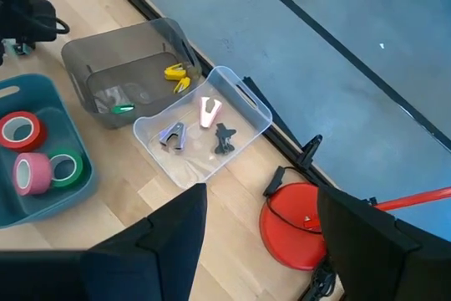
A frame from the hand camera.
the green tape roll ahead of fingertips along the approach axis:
0.297 meters
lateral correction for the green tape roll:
left
